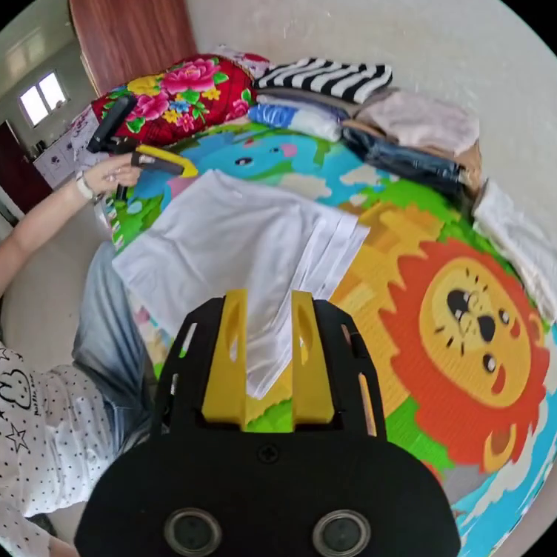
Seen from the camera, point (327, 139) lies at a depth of 73.7 centimeters.
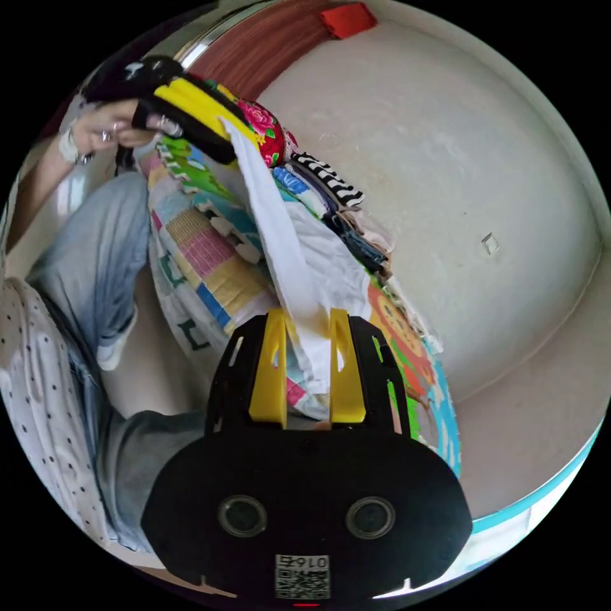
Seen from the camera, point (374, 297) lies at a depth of 76.5 centimeters.
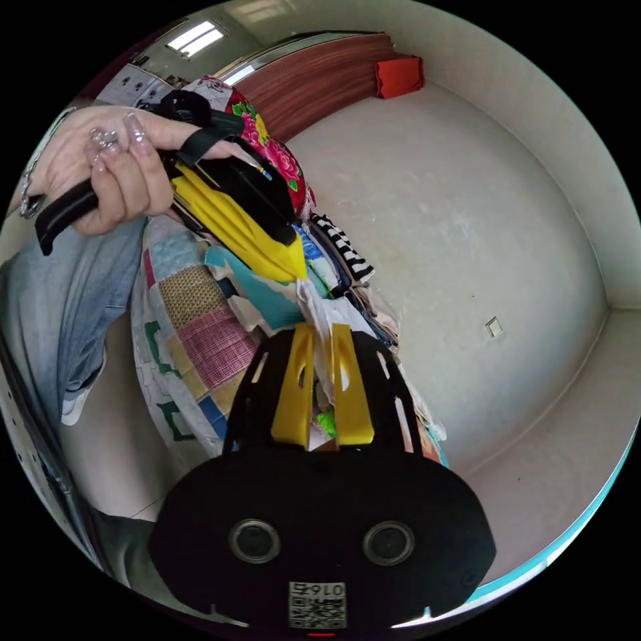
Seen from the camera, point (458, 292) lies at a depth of 129.4 centimeters.
